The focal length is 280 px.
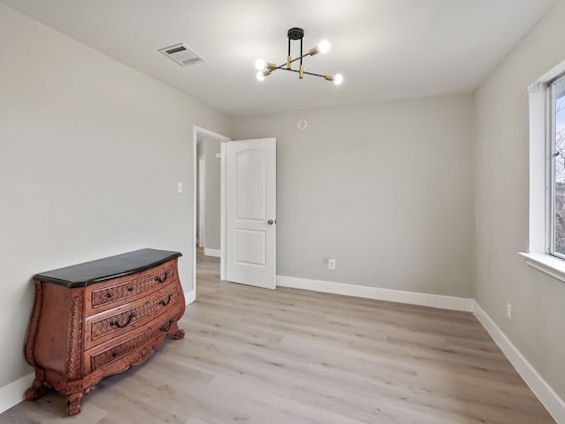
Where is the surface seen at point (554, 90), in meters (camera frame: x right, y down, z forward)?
(1.83, -0.82, 1.94)

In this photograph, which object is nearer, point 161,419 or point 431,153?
point 161,419

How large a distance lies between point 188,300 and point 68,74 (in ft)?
8.08

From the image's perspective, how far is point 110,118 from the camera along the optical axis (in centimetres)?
231

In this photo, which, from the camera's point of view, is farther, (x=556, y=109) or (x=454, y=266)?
(x=454, y=266)

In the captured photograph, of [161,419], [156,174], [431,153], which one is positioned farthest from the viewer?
[431,153]

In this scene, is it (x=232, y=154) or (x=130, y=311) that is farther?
(x=232, y=154)

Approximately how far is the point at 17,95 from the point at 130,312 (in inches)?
62.7

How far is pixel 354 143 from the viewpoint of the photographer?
3604mm

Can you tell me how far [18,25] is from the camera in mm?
1680

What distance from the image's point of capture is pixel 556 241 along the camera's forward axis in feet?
6.41

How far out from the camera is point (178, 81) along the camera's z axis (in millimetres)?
2840

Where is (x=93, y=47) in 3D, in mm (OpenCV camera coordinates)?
(-1505, -1313, 2136)

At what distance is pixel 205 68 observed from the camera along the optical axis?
254 centimetres

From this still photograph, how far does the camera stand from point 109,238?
7.59ft

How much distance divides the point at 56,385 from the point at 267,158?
3.08m

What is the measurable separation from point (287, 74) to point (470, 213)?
2539 mm

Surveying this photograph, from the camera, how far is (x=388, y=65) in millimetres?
2520

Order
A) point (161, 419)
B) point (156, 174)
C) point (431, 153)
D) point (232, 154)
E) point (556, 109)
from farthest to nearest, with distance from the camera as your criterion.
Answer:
1. point (232, 154)
2. point (431, 153)
3. point (156, 174)
4. point (556, 109)
5. point (161, 419)

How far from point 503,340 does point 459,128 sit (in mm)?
2191

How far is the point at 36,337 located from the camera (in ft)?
5.57

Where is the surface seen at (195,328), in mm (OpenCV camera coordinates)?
(-864, 1144, 2684)

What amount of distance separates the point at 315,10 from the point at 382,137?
205cm
